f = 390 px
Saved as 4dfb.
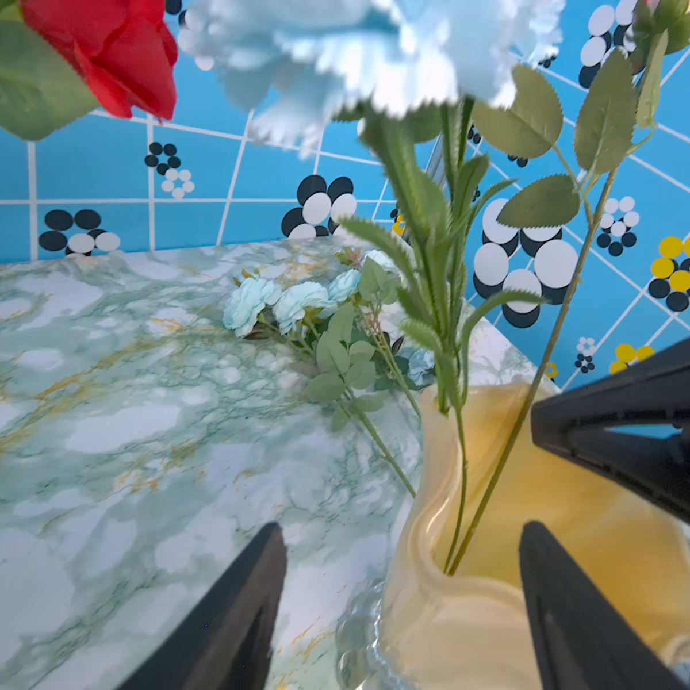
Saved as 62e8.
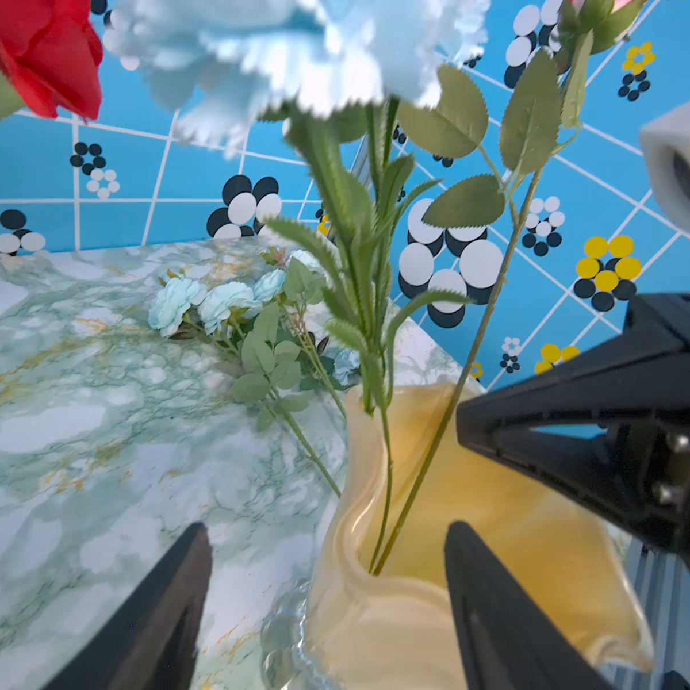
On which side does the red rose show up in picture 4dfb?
left
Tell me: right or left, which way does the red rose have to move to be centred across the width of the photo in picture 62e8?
right
